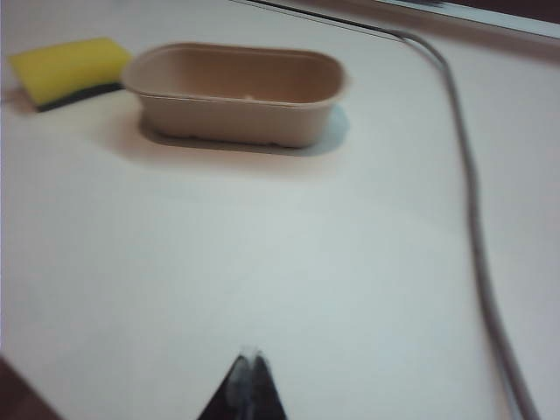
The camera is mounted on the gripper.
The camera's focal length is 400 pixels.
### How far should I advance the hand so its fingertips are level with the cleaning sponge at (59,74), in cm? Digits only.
31.6

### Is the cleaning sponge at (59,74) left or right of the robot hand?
left

